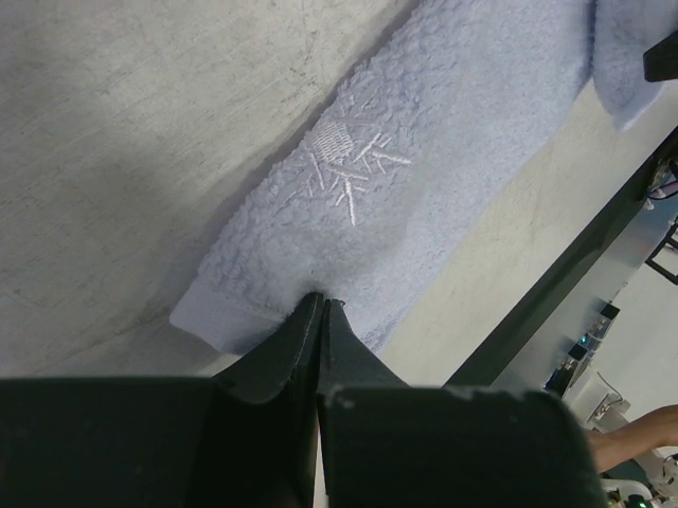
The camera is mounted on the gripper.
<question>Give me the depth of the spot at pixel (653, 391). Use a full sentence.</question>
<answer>The estimated depth of the spot at pixel (653, 391) from the camera is 1749 millimeters.</answer>
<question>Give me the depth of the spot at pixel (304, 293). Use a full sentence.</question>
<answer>The estimated depth of the spot at pixel (304, 293) from the camera is 129 millimeters.</answer>
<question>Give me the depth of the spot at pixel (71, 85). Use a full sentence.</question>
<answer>The estimated depth of the spot at pixel (71, 85) from the camera is 74 millimeters.</answer>
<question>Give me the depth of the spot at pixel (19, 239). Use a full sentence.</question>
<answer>The estimated depth of the spot at pixel (19, 239) from the camera is 81 millimeters.</answer>
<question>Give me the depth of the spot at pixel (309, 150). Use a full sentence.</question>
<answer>The estimated depth of the spot at pixel (309, 150) from the camera is 112 millimeters.</answer>
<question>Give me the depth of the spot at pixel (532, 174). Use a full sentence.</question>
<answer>The estimated depth of the spot at pixel (532, 174) from the camera is 237 millimeters.</answer>
